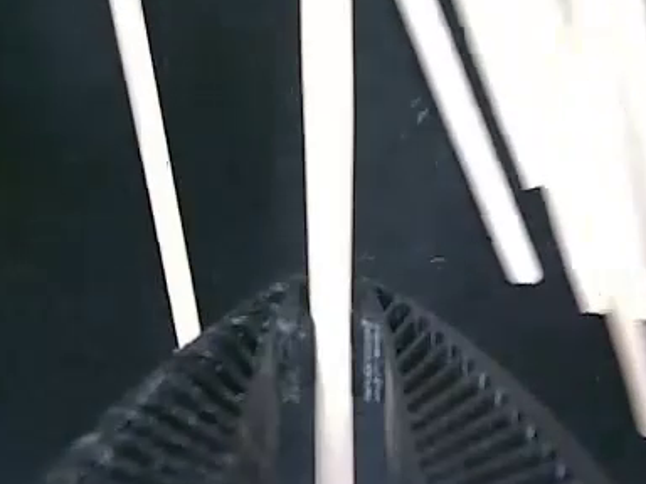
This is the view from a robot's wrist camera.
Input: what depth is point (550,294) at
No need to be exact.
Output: Depth: 7 in.
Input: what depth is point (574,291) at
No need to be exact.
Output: Depth: 7 in.
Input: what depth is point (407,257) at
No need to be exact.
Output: Depth: 7 in.
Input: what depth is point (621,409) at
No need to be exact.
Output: Depth: 7 in.
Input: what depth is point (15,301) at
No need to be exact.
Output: Depth: 7 in.
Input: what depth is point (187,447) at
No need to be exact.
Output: Depth: 4 in.
